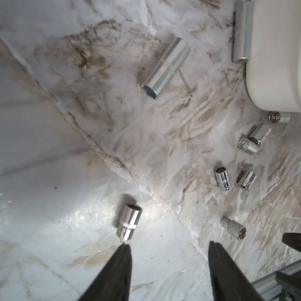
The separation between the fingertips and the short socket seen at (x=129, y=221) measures 5.5 centimeters.
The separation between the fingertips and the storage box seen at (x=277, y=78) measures 16.9 centimeters.
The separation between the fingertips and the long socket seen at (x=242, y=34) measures 19.5 centimeters.
